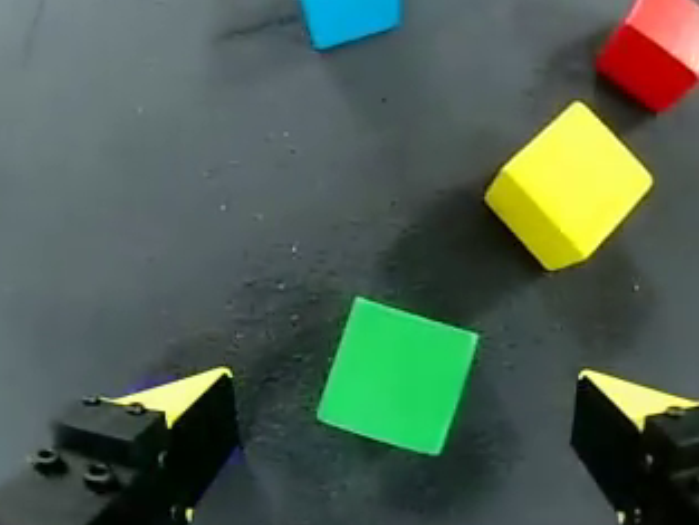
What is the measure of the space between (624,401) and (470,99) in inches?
4.12

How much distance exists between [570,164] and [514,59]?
0.058 m

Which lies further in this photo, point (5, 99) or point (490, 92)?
point (5, 99)

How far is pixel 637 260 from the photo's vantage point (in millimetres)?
131

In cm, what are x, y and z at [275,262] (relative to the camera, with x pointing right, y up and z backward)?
(-2.3, 0.0, -14.3)

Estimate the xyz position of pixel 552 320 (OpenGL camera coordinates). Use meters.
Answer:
(0.061, -0.019, -0.132)

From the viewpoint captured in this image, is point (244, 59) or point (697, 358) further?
point (244, 59)

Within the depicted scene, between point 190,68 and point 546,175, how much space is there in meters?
0.128

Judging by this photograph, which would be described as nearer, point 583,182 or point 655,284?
point 583,182

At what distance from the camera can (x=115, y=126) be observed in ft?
0.512

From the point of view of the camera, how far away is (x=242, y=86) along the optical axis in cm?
15.3

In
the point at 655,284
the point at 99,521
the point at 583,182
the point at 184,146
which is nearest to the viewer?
the point at 99,521

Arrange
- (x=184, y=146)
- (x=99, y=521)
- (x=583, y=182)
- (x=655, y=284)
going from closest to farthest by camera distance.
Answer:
(x=99, y=521)
(x=583, y=182)
(x=655, y=284)
(x=184, y=146)

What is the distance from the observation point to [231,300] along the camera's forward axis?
0.468 ft

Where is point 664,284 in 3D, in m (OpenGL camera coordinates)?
(0.101, -0.010, -0.128)

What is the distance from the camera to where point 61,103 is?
0.161 meters

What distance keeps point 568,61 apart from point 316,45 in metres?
0.090

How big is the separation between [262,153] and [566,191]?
94mm

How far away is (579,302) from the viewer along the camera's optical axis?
132mm

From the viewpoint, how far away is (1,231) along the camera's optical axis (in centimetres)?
15.6

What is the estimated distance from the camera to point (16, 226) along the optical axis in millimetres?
155

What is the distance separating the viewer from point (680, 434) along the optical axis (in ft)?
0.202

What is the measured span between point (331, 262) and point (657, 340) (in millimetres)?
108
